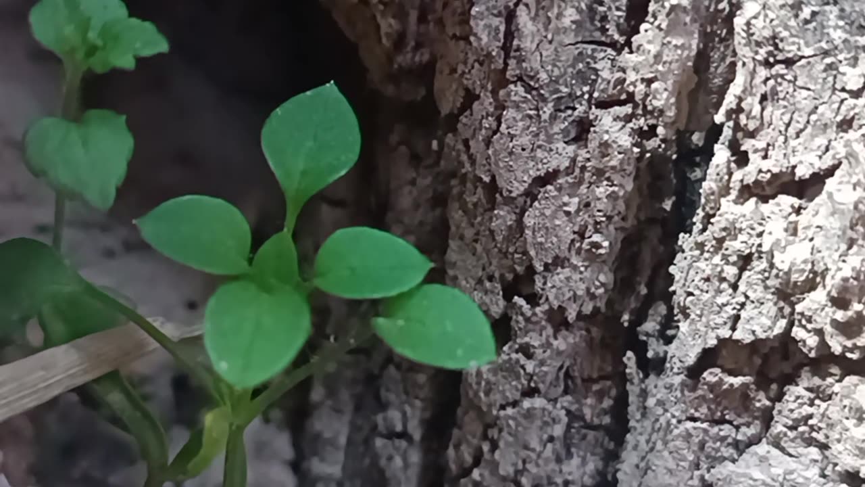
How far back from the lens is the heart-shaped leaf at (309, 145)? 123mm
What's the distance to the green stem at (73, 116) from the camera position? 134mm
depth from camera for pixel (565, 116) 137mm
Give an estimate of the distance between pixel (565, 116) and the heart-shaped leaf at (309, 145). 32mm
